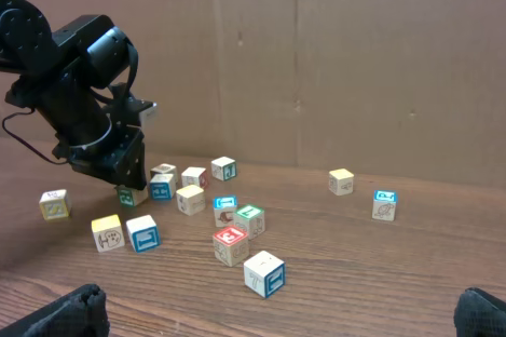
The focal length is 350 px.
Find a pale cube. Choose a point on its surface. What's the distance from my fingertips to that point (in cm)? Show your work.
Where the fingertips would meet: at (288, 304), depth ≈ 9.5 cm
Pale cube: at (231, 241), depth ≈ 39.2 cm
Forward = object depth - fingertip depth = 39.2 - 9.5 = 29.7 cm
Right of the fingertips ≈ -6.5 cm
Down from the fingertips ≈ 3.9 cm
Total distance = sqrt(forward^2 + right^2 + down^2) = sqrt(29.7^2 + (-6.5)^2 + 3.9^2) = 30.7 cm
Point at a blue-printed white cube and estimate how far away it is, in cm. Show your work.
Location: (264, 268)
Opposite edges: (247, 261), (282, 286)
Size in the image = sqrt((282 - 247)^2 + (286 - 261)^2) = 43 px
True size ≈ 4.5 cm
Distance = focal length * true size / size in the image = 350 * 4.5 / 43 = 36.6 cm
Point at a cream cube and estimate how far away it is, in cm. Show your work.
Location: (106, 226)
Opposite edges: (104, 218), (112, 249)
Size in the image = sqrt((112 - 104)^2 + (249 - 218)^2) = 32 px
True size ≈ 3.8 cm
Distance = focal length * true size / size in the image = 350 * 3.8 / 32 = 41.6 cm
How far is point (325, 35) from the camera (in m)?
0.555
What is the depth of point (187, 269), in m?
0.394
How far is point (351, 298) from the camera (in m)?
0.351
